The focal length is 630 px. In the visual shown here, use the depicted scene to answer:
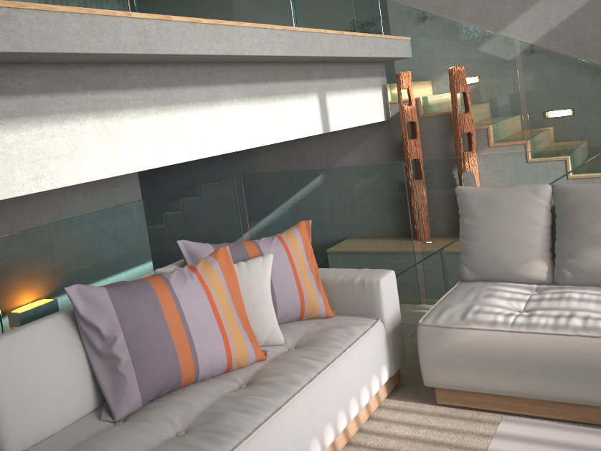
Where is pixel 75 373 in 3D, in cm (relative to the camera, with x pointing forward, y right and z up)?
(239, -83, -55)

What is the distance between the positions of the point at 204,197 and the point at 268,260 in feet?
5.82

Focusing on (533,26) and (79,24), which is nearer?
(79,24)

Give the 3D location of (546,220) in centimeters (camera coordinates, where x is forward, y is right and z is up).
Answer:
(321, 122, 3)

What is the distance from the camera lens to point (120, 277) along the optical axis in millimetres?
3878

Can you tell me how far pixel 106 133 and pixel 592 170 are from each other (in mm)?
2697

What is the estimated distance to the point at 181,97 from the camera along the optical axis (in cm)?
362

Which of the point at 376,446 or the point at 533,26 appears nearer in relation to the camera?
the point at 376,446

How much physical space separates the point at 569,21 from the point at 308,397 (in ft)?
18.9

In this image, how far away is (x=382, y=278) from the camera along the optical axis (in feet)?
9.97

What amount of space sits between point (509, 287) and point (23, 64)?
8.32 feet

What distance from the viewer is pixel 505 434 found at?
7.21ft

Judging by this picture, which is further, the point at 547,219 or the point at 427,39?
the point at 427,39

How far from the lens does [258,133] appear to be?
4.29 metres

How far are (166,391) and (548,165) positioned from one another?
257 cm

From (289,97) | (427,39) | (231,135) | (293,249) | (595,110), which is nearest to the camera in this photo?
(293,249)

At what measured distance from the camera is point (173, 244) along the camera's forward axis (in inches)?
169

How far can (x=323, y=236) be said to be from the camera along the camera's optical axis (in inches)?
183

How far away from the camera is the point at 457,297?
314cm

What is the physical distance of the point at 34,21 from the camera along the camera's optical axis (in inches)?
95.6

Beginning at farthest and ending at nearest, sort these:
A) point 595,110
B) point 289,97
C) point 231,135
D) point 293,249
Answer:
point 595,110, point 289,97, point 231,135, point 293,249

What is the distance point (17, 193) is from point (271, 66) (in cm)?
226

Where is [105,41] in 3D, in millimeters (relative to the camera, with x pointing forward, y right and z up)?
(2745, -873, 818)
